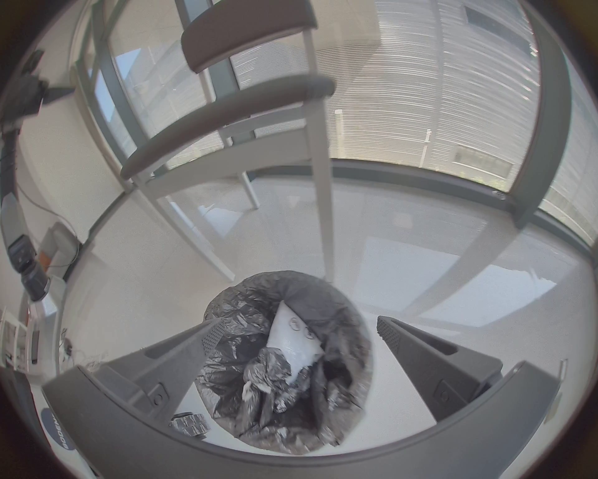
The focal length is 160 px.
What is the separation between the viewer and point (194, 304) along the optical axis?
1.580 ft

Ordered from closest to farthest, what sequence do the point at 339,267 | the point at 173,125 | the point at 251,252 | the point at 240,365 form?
the point at 173,125 < the point at 240,365 < the point at 339,267 < the point at 251,252

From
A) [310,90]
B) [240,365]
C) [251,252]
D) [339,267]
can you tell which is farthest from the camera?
[251,252]

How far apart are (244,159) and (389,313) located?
462 millimetres

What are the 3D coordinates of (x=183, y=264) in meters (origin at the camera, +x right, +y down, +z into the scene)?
(-0.502, 0.107, 0.616)

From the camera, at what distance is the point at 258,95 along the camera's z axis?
12.1cm

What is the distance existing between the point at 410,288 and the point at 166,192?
619mm

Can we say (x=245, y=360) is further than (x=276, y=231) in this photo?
No

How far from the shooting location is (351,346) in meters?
0.160

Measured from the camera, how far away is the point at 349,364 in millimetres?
149

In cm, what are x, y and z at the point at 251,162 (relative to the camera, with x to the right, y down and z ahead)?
(-6.2, -10.4, 20.0)

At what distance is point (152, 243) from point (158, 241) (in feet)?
0.208

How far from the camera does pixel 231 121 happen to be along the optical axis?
143 mm

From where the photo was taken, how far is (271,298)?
0.807 feet

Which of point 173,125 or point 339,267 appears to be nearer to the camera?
point 173,125

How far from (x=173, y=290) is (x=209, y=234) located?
29.7 centimetres

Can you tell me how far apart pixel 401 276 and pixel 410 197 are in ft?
1.241

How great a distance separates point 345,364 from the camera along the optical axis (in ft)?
0.512

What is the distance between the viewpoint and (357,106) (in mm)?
541

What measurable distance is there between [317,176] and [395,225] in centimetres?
45.0

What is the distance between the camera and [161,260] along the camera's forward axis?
2.176 ft

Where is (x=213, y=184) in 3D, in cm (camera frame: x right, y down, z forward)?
(-61.4, -39.7, 105.4)

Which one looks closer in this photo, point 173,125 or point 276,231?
point 173,125
